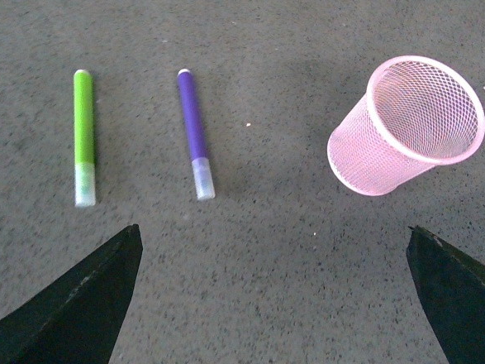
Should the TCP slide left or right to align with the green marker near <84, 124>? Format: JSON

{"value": "left"}

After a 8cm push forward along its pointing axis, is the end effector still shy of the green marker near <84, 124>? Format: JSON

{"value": true}

